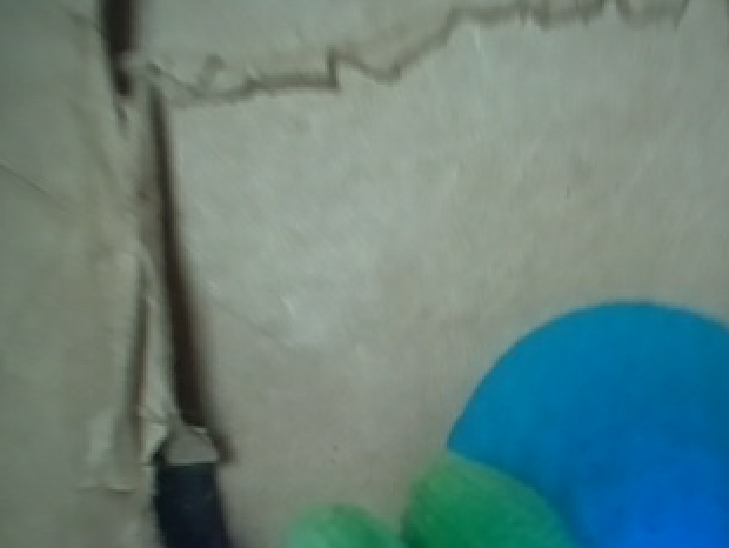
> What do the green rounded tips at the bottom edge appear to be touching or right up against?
A blue round object
> Camera distance of the blue ball @ (652, 492)?
The blue ball @ (652, 492) lies at roughly 3.1 in from the camera.
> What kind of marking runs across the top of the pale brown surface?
A jagged torn edge
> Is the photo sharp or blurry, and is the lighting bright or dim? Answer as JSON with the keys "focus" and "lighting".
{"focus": "blurry", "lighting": "dim"}
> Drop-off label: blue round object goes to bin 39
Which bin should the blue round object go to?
Bin 39
